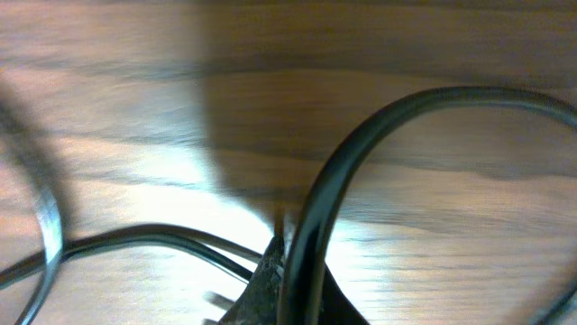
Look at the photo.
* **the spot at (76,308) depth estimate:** 119mm
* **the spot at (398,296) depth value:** 107mm
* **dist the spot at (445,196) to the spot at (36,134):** 123mm
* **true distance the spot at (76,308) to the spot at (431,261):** 140mm
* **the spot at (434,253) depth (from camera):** 97mm
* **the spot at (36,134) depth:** 85mm
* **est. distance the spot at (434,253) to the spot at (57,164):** 124mm
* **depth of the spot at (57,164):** 89mm
